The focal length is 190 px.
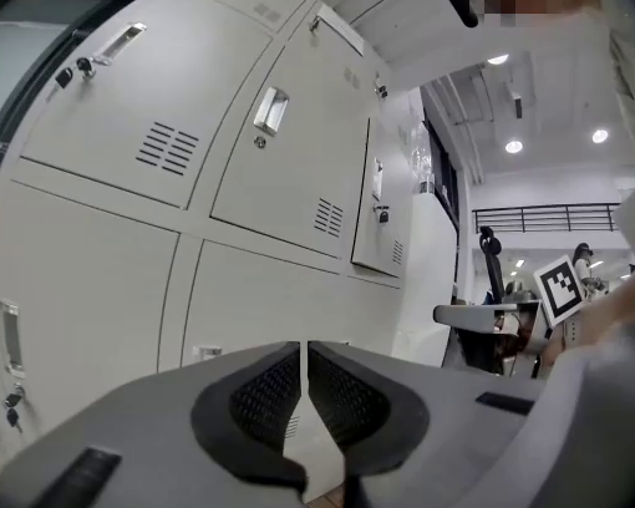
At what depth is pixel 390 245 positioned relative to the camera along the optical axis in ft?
1.666

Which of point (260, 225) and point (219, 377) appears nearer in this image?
point (219, 377)

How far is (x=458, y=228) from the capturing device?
4655 mm

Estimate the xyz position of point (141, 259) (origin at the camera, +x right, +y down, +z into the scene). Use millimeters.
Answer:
(-209, 9, 171)

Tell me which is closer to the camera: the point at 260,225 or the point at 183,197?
the point at 183,197

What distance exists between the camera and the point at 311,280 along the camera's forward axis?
34.2 cm

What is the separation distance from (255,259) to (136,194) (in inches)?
7.21

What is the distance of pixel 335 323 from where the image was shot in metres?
0.386

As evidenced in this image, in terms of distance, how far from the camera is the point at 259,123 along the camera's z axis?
0.262 m

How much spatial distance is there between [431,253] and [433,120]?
16.125ft

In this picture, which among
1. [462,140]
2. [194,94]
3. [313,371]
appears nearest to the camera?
[313,371]

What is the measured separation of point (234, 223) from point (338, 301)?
0.256m

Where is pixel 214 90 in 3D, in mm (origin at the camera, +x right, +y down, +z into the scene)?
(-155, -254, 207)

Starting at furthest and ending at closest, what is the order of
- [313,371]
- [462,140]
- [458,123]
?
[462,140] → [458,123] → [313,371]

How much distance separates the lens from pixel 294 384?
0.097 m

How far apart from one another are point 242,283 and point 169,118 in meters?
0.256

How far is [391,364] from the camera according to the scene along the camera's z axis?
0.249 feet

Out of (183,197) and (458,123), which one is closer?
(183,197)

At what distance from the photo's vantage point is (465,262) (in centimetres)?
439.0

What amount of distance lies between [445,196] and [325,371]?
14.715 feet

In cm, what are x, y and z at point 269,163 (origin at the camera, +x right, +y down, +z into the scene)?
(-7.6, -14.7, 27.9)

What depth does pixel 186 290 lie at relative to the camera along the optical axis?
0.208 metres

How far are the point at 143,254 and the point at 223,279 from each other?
0.354 ft
